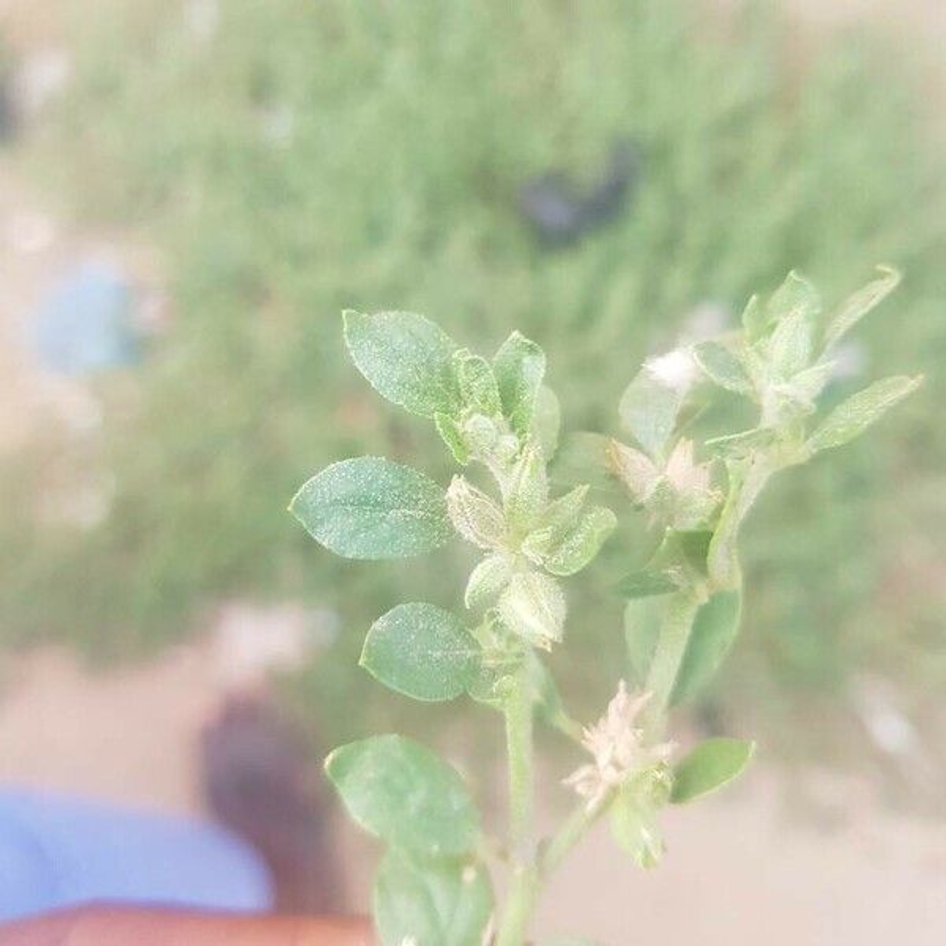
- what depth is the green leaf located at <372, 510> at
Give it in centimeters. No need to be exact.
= 17
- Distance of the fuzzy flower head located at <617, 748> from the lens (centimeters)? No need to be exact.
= 17
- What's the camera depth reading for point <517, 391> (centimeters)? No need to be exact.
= 16
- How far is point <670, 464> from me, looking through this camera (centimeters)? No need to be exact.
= 18
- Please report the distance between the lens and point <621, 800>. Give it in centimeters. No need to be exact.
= 18
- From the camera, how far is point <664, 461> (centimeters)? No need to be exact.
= 18
